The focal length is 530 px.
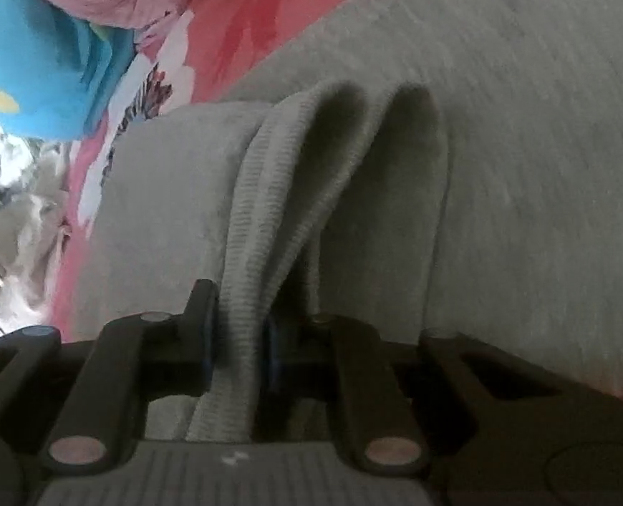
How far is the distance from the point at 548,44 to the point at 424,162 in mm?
60

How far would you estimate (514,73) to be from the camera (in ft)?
0.53

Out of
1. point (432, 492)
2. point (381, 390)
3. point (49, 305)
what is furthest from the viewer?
point (49, 305)

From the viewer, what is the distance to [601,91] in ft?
0.45

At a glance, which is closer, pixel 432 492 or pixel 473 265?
pixel 432 492

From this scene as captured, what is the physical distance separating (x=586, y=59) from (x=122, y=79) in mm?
498

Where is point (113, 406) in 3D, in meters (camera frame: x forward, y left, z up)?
(0.068, 0.026, -0.022)

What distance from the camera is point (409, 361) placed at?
0.09 metres

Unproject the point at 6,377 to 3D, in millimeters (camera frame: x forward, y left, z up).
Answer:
(70, 45, -20)

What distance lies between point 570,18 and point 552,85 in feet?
0.08

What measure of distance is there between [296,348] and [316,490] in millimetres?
44

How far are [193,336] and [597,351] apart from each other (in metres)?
0.10

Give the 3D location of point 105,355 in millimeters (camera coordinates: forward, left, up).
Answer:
(82, 33, -17)

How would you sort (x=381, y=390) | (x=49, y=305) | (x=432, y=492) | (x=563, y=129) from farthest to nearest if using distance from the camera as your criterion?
(x=49, y=305) > (x=563, y=129) > (x=381, y=390) > (x=432, y=492)

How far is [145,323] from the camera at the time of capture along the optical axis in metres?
0.10

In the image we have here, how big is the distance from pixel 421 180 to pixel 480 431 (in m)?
0.10

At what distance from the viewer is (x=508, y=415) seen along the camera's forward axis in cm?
6.8

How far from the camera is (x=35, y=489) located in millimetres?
50

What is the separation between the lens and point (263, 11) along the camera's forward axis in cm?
33.3

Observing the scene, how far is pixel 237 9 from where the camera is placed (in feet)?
1.13

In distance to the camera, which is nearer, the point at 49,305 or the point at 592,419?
the point at 592,419

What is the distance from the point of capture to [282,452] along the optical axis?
62mm
